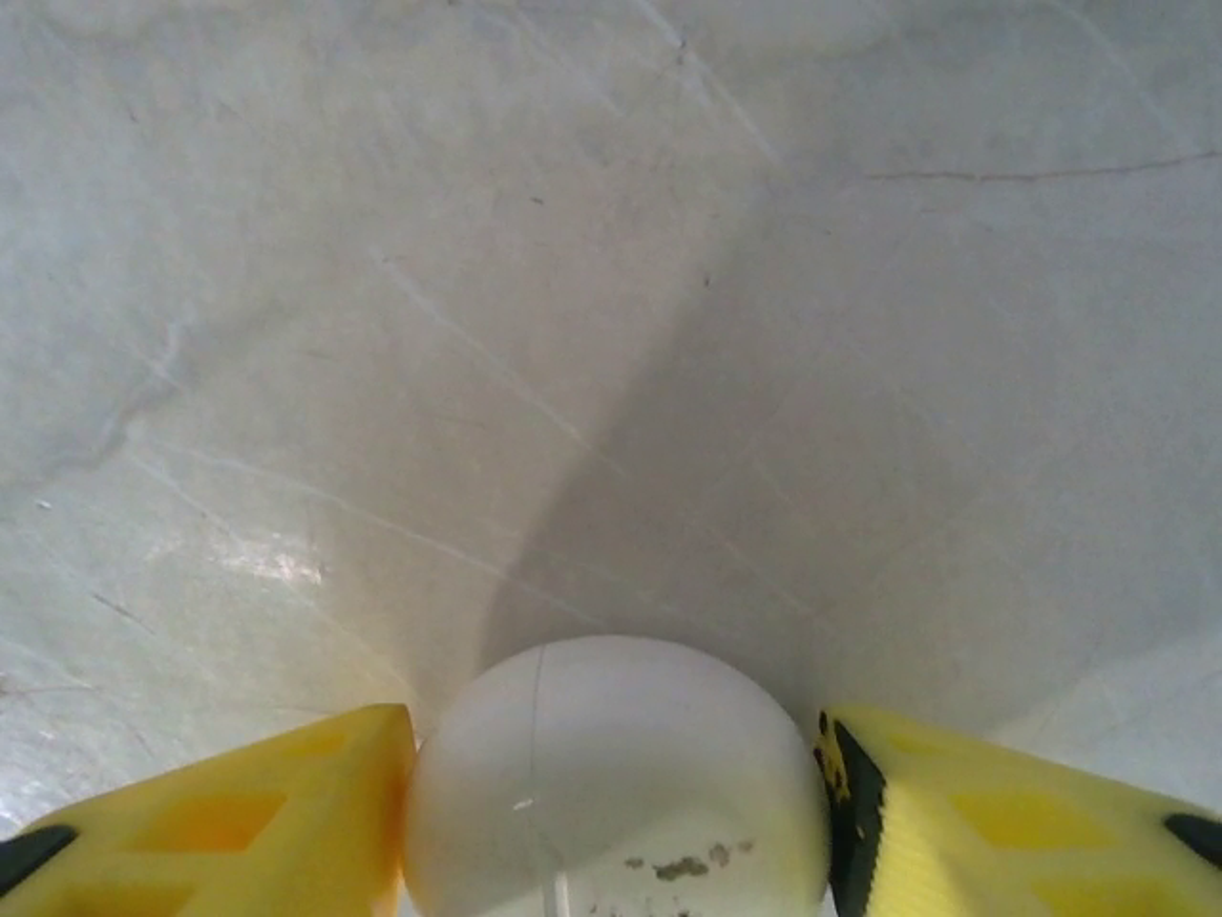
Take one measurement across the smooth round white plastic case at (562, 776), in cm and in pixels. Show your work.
Actual size ≈ 4.5 cm
Edges: (415, 776), (820, 776)
Apparent size = 820 - 415 = 405 px
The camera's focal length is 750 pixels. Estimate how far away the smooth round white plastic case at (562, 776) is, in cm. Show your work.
Distance from the camera = focal length × actual size / apparent size = 750 × 4.5 / 405 = 8.3 cm
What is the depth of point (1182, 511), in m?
0.082
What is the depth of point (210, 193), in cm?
7.4
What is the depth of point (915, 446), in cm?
8.1
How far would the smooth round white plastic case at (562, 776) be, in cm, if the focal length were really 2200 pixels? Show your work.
Distance from the camera = focal length × actual size / apparent size = 2200 × 4.5 / 405 = 24.4 cm
